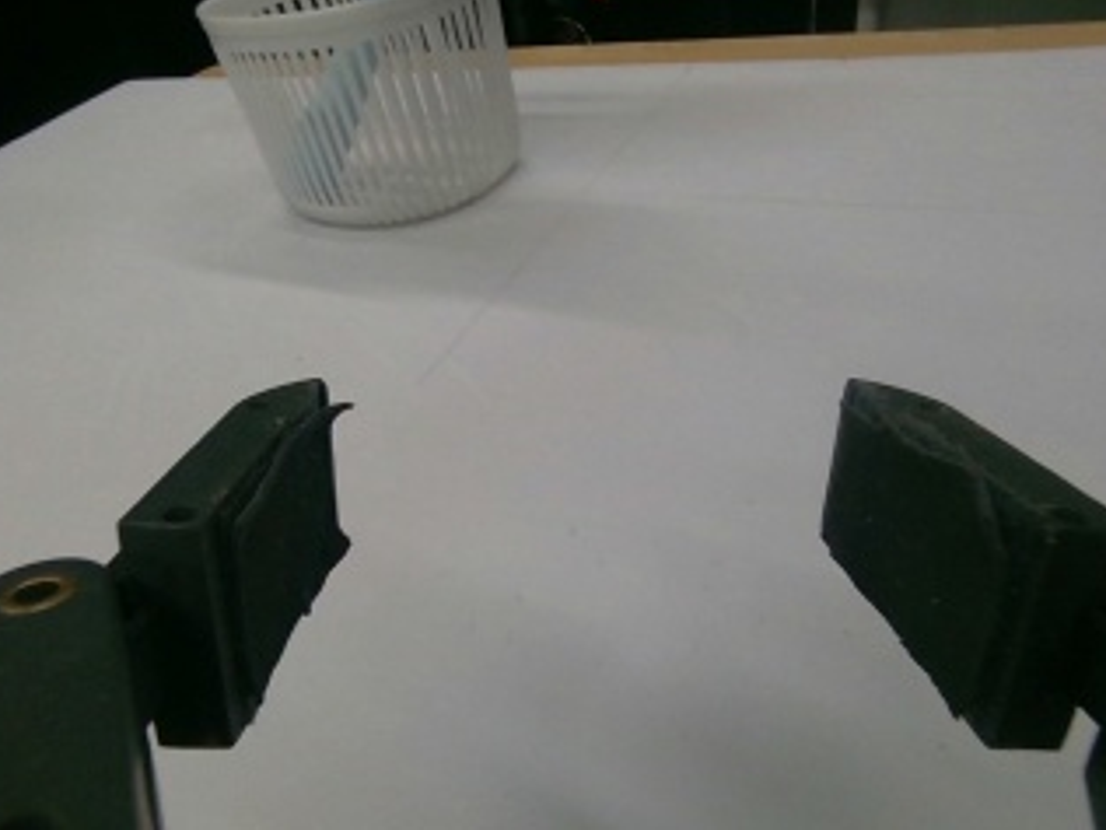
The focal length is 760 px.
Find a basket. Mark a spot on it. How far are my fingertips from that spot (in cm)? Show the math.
Where the fingertips would meet: at (579, 467), depth ≈ 11.2 cm
Basket: at (369, 71), depth ≈ 29.3 cm
Ahead = object depth - fingertip depth = 29.3 - 11.2 = 18.1 cm
Right of the fingertips ≈ -6.7 cm
Down from the fingertips ≈ -14.0 cm
Distance = √(ahead² + right² + down²) = √(18.1² + (-6.7)² + (-14.0)²) = 23.8 cm
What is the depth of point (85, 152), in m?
0.53
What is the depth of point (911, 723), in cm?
14.5
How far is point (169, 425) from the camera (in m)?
0.27
